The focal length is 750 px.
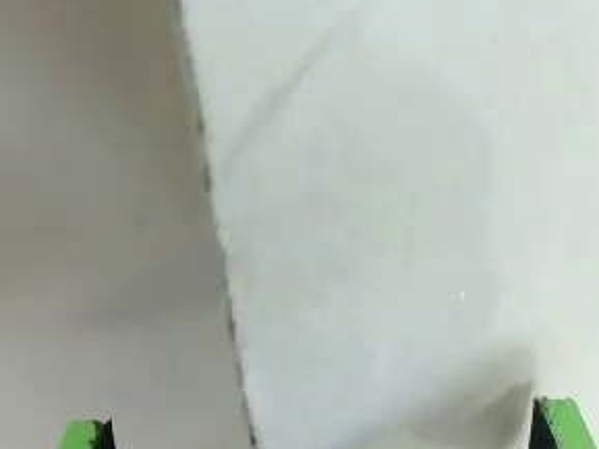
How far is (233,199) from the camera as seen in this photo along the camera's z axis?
9.6 cm

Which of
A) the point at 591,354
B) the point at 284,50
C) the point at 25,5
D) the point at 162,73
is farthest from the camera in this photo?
the point at 162,73

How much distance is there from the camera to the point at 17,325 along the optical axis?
0.721 ft

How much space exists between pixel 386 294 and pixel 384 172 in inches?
0.78

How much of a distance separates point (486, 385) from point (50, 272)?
13.7 centimetres

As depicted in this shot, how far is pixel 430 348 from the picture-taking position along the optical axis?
123 millimetres

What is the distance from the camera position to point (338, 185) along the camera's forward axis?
10.5cm

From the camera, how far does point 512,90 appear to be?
116 millimetres

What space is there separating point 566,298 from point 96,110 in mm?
134

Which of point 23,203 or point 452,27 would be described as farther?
point 23,203

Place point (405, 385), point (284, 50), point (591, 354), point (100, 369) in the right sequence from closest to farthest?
point (284, 50)
point (405, 385)
point (591, 354)
point (100, 369)

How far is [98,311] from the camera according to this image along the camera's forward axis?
23.0 cm

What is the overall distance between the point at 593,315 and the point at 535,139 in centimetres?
4.7

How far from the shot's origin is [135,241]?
0.741ft

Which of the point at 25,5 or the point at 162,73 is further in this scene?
the point at 162,73

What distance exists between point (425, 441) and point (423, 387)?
0.045ft

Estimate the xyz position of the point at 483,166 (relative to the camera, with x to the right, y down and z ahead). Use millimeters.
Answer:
(30, -9, 119)

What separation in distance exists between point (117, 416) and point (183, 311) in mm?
46

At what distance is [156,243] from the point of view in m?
0.229

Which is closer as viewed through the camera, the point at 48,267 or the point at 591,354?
the point at 591,354

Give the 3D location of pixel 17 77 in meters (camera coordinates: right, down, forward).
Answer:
(-0.075, -0.039, 0.188)

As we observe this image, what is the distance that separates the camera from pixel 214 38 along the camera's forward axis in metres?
0.086

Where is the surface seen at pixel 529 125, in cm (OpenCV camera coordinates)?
(3.9, -1.6, 12.1)
